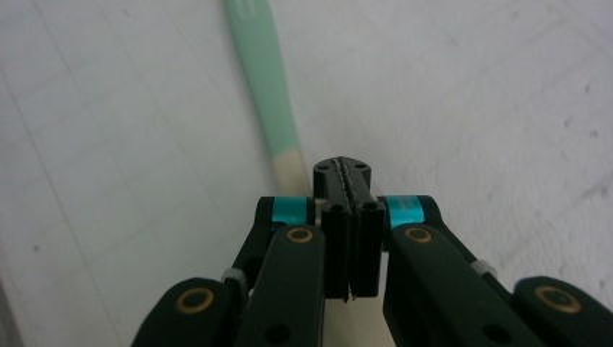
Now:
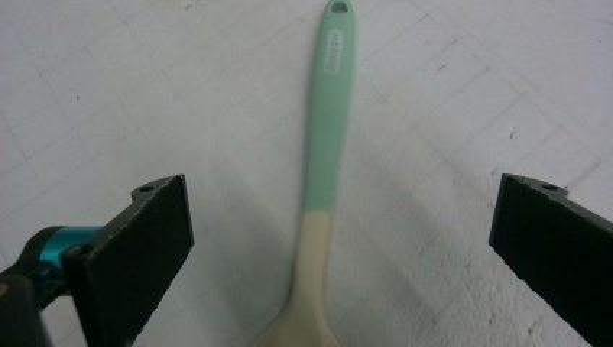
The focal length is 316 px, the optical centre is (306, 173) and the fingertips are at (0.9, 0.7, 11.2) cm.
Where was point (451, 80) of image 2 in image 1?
[524, 28]
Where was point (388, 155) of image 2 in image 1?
[457, 96]
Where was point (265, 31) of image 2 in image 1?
out of view
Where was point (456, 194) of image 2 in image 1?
[526, 140]
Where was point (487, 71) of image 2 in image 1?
[563, 22]
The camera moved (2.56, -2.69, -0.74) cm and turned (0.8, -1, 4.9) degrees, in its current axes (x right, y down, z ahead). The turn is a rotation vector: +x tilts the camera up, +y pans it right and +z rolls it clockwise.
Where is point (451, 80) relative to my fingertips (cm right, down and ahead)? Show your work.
Same point in image 1: (524, 28)
Lens distortion: small
Corrected for the turn = (524, 28) rotated by (-0.8, 1, -4.9) degrees = (518, 13)
Disparity in x = 518 − 451 = 67 px
Pixels from centre = 518 − 306 = 212 px
Depth = (focal length × move right − pixels from centre × move ahead) ÷ disparity = (316 × 2.56 − 212 × (-0.74)) ÷ 67 = (808.96 − (-156.88)) ÷ 67 = 965.84 ÷ 67 = 14.4 cm
Right of the camera = (x − centre x) × depth ÷ focal length = (451 − 306) × 14.4 ÷ 316 = 6.6 cm
Down from the camera = (y − centre y) × depth ÷ focal length = (80 − 173) × 14.4 ÷ 316 = -4.2 cm
Offset = (right, down, depth) − fingertips = (6.6, -4.2, 14.4) − (0.9, 0.7, 11.2) = (5.7, -4.9, 3.2) cm
Is that point where the fingertips would close? no
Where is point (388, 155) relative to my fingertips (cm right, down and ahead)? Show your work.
Same point in image 1: (457, 96)
Lens distortion: small
Corrected for the turn = (457, 96) rotated by (-0.8, 1, -4.9) degrees = (456, 87)
Disparity in x = 456 − 388 = 68 px
Pixels from centre = 456 − 306 = 150 px
Depth = (focal length × move right − pixels from centre × move ahead) ÷ disparity = (316 × 2.56 − 150 × (-0.74)) ÷ 68 = (808.96 − (-111)) ÷ 68 = 919.96 ÷ 68 = 13.5 cm
Right of the camera = (x − centre x) × depth ÷ focal length = (388 − 306) × 13.5 ÷ 316 = 3.5 cm
Down from the camera = (y − centre y) × depth ÷ focal length = (155 − 173) × 13.5 ÷ 316 = -0.8 cm
Offset = (right, down, depth) − fingertips = (3.5, -0.8, 13.5) − (0.9, 0.7, 11.2) = (2.6, -1.5, 2.3) cm
Is that point where the fingertips would close? no
